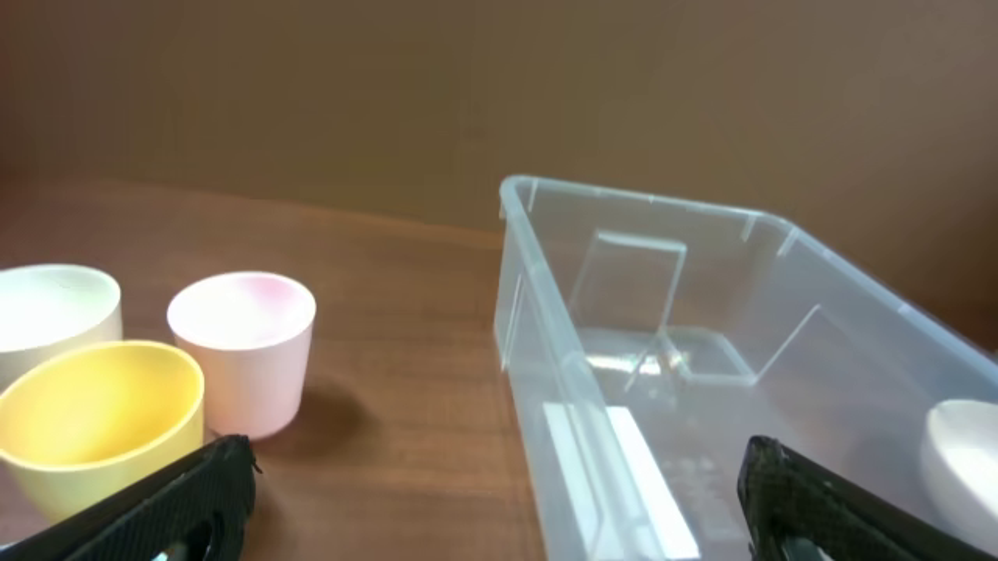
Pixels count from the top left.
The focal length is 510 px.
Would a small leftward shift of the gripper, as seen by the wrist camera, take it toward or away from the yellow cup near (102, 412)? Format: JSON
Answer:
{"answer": "toward"}
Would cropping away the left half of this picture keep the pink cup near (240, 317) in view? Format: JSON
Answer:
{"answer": "no"}
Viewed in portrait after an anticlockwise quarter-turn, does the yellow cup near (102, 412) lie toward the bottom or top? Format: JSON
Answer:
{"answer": "bottom"}
